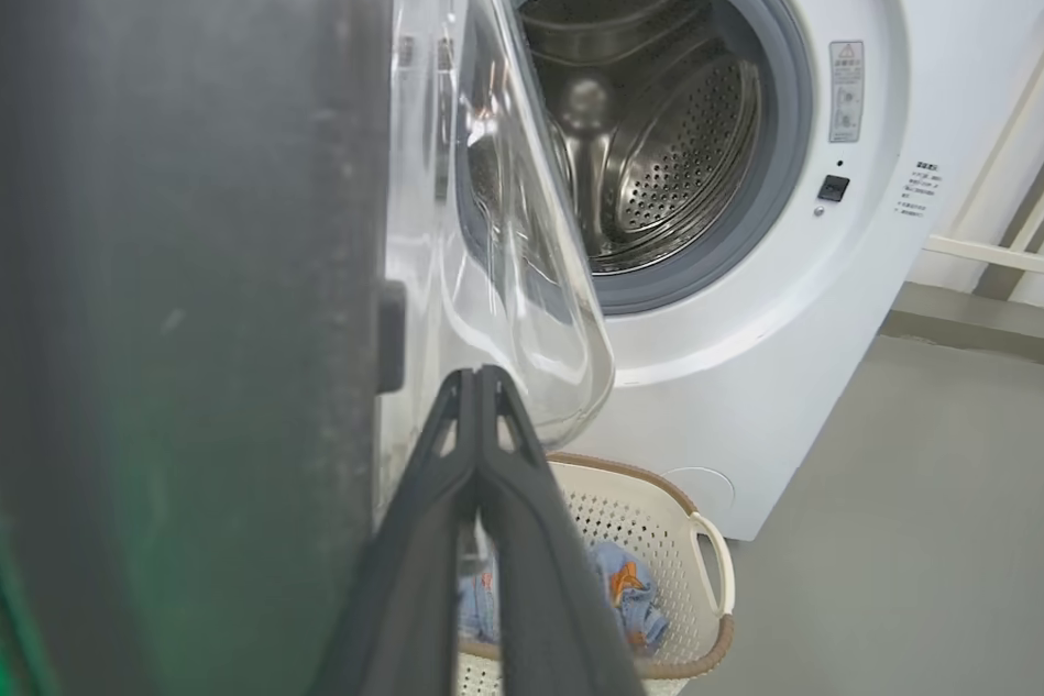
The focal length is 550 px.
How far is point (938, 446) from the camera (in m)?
0.91
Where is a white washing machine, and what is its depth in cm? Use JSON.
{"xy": [773, 45], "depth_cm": 41.6}
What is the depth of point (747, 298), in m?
0.52
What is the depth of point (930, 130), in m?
0.42
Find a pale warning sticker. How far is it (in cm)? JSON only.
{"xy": [847, 51], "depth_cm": 41.5}
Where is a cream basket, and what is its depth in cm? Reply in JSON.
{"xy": [632, 510], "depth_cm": 58.8}
